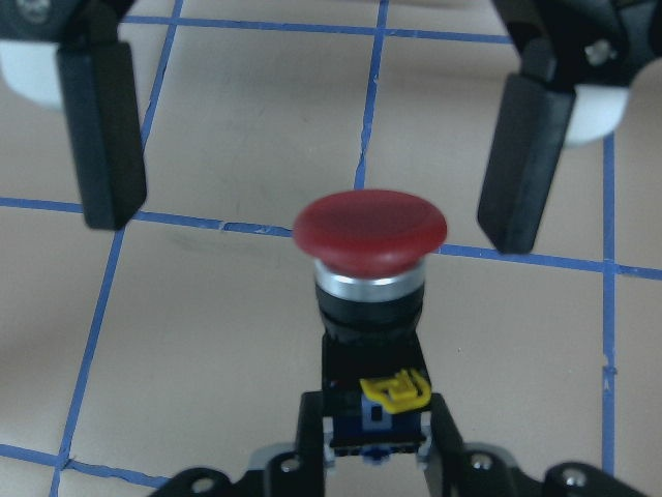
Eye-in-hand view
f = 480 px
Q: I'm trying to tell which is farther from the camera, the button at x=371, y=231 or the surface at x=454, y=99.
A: The surface at x=454, y=99.
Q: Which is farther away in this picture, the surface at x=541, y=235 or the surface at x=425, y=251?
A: The surface at x=541, y=235.
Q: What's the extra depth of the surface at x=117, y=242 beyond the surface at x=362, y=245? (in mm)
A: About 382 mm.
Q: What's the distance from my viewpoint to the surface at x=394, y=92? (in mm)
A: About 507 mm.
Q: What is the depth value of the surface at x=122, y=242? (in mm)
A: About 489 mm.
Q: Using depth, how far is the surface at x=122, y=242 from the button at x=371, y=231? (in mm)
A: About 439 mm.
